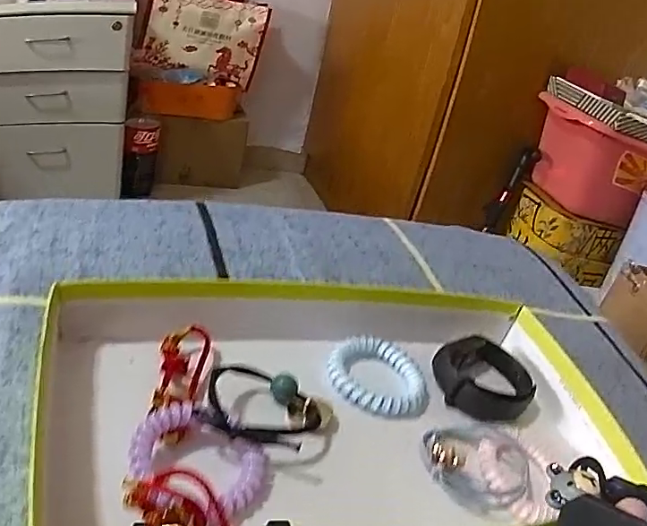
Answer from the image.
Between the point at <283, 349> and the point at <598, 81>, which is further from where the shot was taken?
the point at <598, 81>
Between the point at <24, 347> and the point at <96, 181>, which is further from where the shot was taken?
the point at <96, 181>
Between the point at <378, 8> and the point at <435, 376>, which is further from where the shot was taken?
the point at <378, 8>
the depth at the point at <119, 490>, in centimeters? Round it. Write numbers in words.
eighteen centimetres
